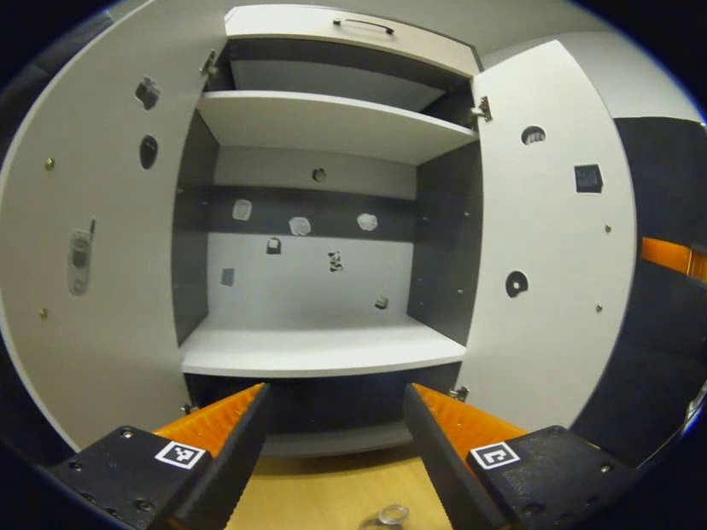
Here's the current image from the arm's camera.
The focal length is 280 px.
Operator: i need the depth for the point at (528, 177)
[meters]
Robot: Looks like 0.301 m.
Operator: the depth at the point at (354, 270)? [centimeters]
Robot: About 62.7 cm from the camera.
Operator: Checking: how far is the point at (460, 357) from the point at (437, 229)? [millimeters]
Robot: 302 mm or so.
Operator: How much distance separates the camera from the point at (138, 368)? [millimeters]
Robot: Close to 178 mm.
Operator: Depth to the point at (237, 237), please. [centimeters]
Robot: Its depth is about 55.1 cm.
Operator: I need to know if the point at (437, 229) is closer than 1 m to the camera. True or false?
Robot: true
